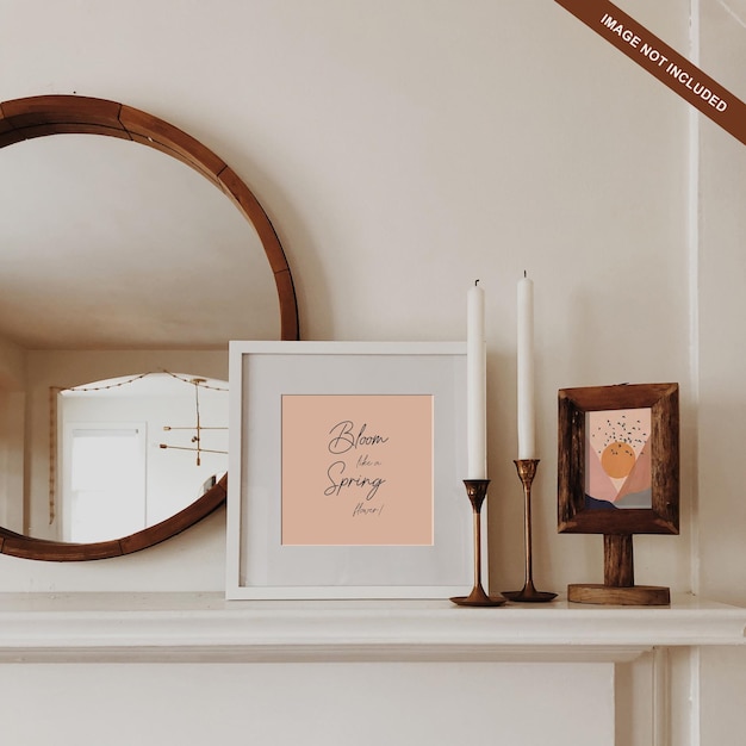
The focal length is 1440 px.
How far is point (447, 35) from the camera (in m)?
2.00
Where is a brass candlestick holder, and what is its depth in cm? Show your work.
Position in the image: (528, 585)
Opposite edges: (526, 459), (529, 602)
Span in the image = √((529 - 526)² + (602 - 459)²) = 143 px
Actual span ≈ 18.3 cm
Distance = focal length × actual span / span in the image = 1440 × 18.3 / 143 = 184.3 cm
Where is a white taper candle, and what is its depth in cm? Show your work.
Position in the image: (476, 385)
Opposite edges: (476, 283), (478, 478)
Span in the image = √((478 - 476)² + (478 - 283)²) = 195 px
Actual span ≈ 24.8 cm
Distance = focal length × actual span / span in the image = 1440 × 24.8 / 195 = 183.1 cm
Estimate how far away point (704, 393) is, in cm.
195.2
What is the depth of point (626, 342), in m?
1.98
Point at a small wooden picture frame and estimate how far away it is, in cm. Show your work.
Position in the image: (617, 477)
Opposite edges: (617, 601), (622, 384)
Span in the image = √((622 - 617)² + (601 - 384)²) = 217 px
Actual span ≈ 27.6 cm
Distance = focal length × actual span / span in the image = 1440 × 27.6 / 217 = 183.2 cm
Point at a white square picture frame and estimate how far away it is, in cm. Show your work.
Position in the image: (348, 477)
Opposite edges: (348, 343), (348, 596)
Span in the image = 596 - 343 = 253 px
Actual span ≈ 33.0 cm
Distance = focal length × actual span / span in the image = 1440 × 33.0 / 253 = 187.8 cm
